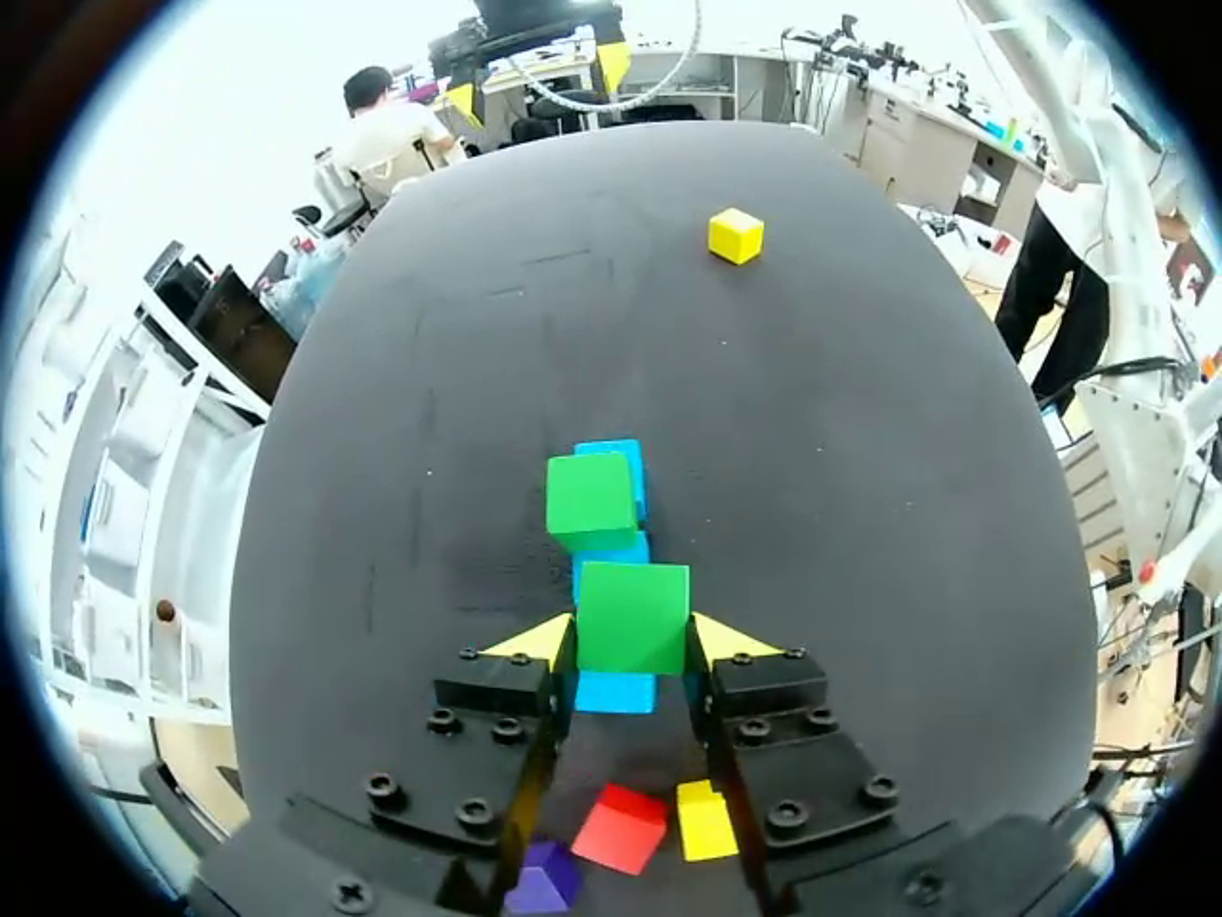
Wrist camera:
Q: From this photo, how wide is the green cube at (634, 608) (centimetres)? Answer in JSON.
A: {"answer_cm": 3.1}
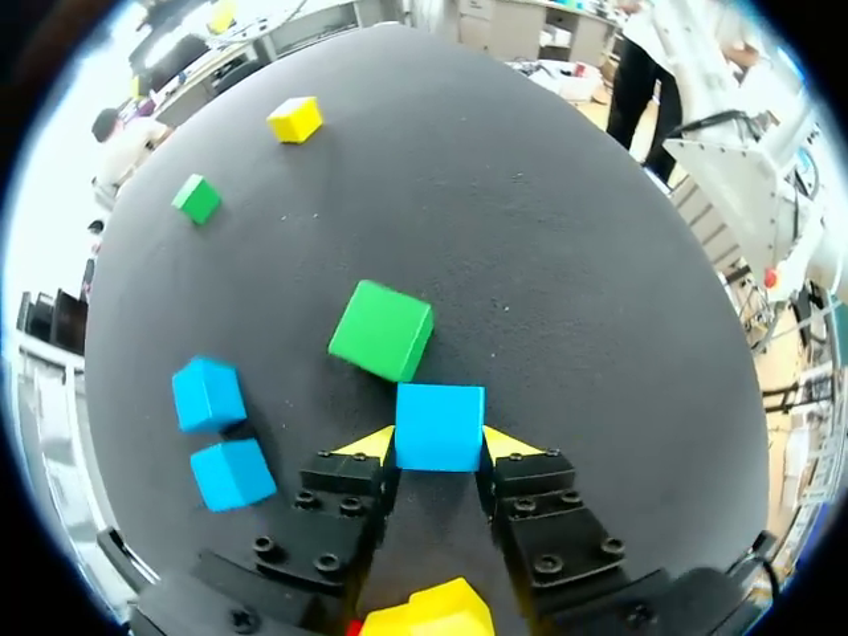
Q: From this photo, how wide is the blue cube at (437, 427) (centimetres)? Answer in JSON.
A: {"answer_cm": 3.0}
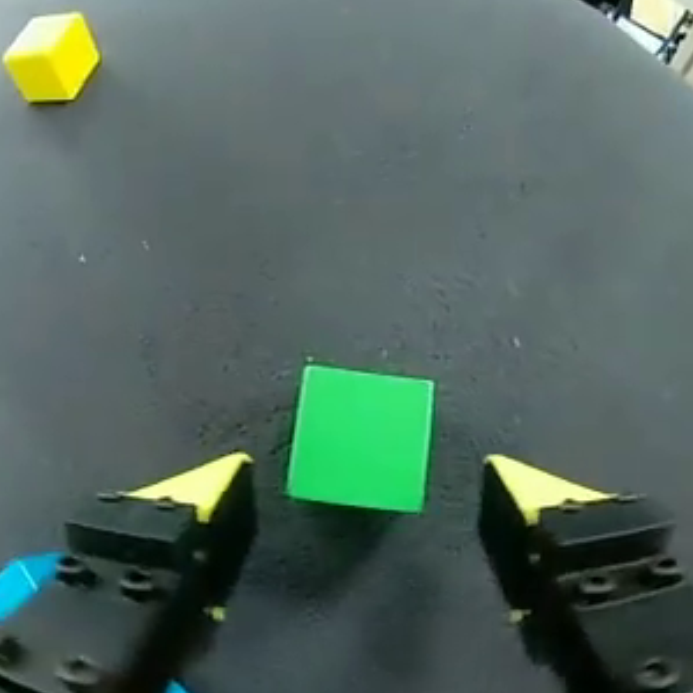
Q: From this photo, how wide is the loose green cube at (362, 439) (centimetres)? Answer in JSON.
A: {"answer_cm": 3.1}
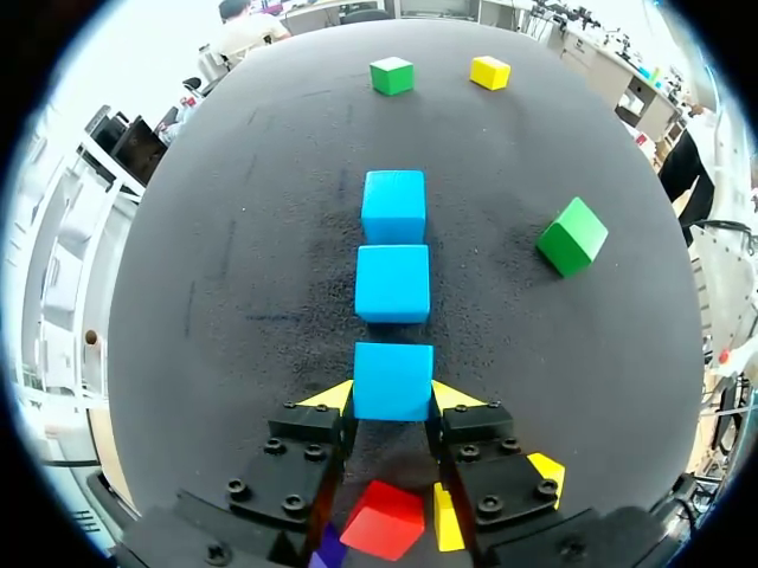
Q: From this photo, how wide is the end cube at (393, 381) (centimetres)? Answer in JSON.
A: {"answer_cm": 3.0}
